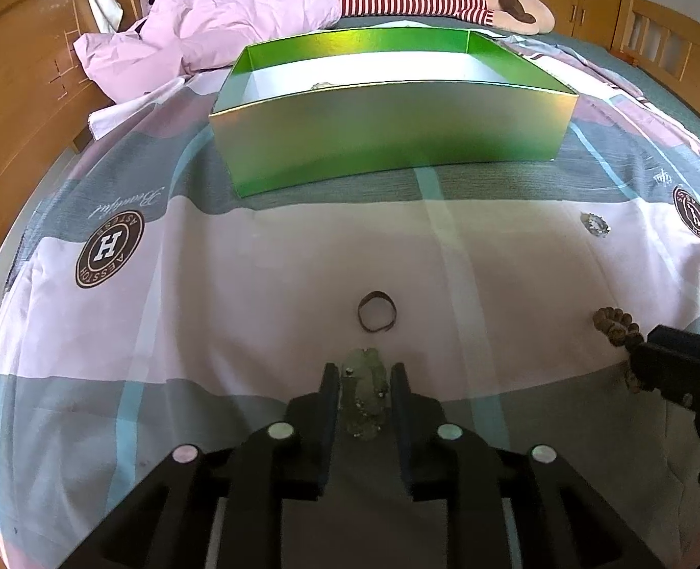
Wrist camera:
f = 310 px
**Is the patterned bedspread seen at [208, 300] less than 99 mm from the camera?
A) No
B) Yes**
A

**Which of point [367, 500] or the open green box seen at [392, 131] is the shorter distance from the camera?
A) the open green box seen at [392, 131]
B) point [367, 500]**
B

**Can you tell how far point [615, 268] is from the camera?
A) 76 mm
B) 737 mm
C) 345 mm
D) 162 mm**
D

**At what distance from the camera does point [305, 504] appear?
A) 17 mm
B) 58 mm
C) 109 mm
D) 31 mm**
C

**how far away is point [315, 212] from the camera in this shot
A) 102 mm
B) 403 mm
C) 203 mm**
C

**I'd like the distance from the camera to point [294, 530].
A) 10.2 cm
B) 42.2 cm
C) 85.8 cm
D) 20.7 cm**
A

